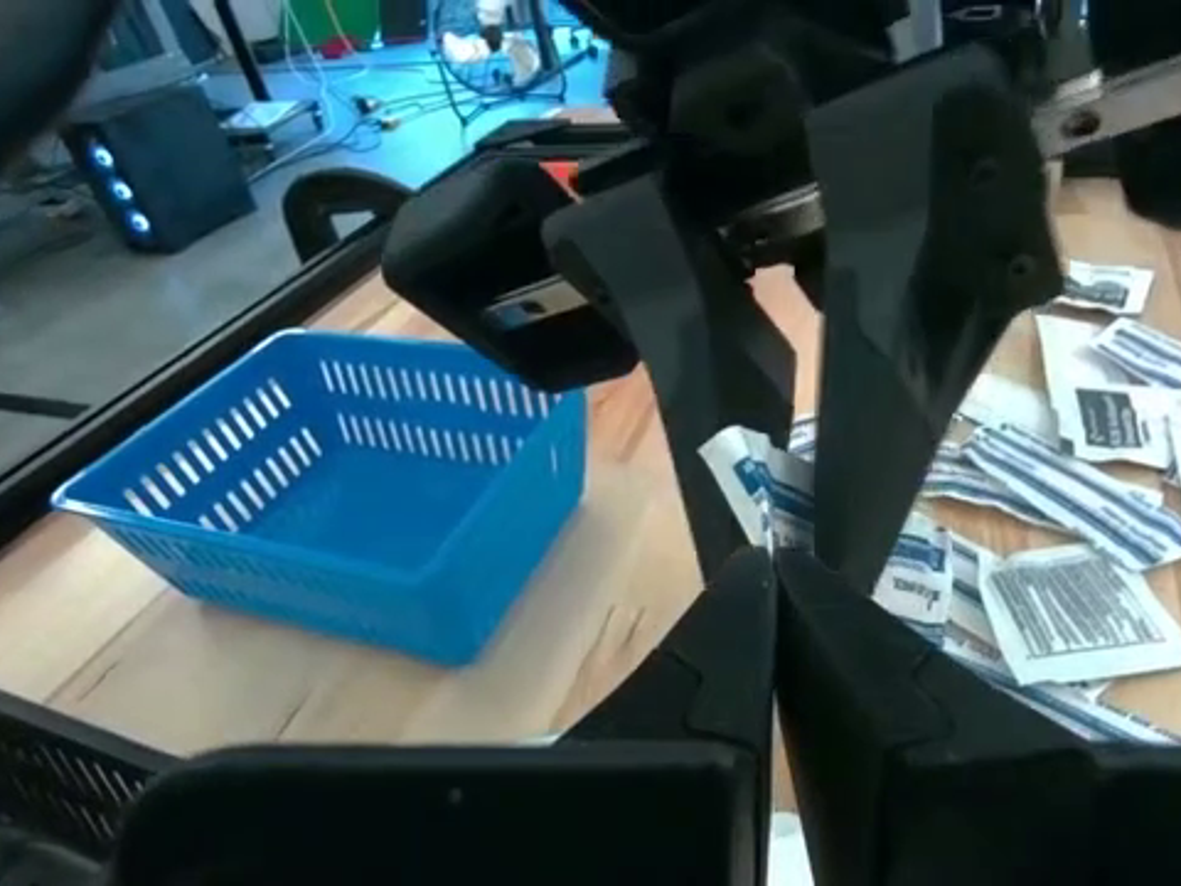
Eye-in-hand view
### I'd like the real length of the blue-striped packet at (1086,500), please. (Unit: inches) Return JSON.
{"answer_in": 3.3}

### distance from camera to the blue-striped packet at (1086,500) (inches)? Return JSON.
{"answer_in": 11.0}

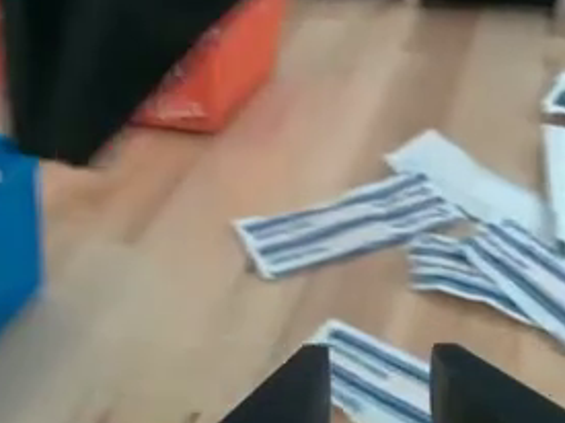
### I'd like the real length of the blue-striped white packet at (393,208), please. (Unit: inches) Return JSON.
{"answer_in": 3.4}

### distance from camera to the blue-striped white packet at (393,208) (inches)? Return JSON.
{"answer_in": 11.1}

